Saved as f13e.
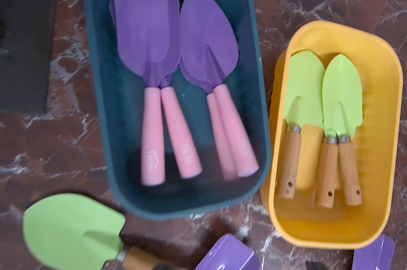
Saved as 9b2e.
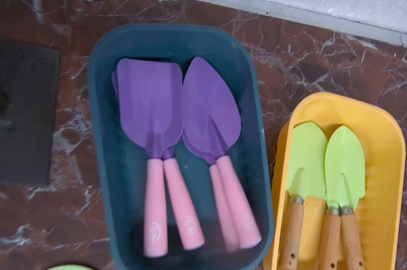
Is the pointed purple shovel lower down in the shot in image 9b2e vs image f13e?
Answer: Yes
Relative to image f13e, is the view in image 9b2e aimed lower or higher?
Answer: Higher
